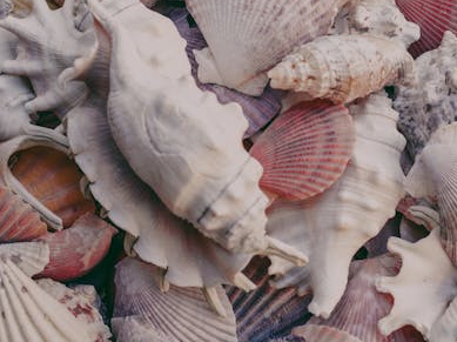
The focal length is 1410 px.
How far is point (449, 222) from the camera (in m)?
0.532
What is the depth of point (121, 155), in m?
0.510
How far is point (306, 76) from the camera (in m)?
0.523
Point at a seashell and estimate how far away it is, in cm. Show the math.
Pixel: (343, 207)
Edges: (310, 310), (392, 111)
Size in the image = √((392 − 310)² + (310 − 111)²) = 215 px
Physical size ≈ 8.3 cm
Distance from the camera = focal length × physical size ÷ size in the image = 1410 × 8.3 ÷ 215 = 54.4 cm
